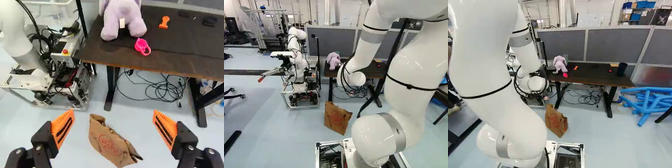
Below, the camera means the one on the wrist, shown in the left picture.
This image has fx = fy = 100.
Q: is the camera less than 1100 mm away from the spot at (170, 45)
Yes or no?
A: yes
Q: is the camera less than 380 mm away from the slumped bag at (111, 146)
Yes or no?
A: no
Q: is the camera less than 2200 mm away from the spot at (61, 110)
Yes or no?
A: yes
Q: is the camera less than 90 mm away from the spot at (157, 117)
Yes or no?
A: no
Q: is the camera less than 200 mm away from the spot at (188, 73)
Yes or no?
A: no
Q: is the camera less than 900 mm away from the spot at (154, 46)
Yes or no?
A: yes
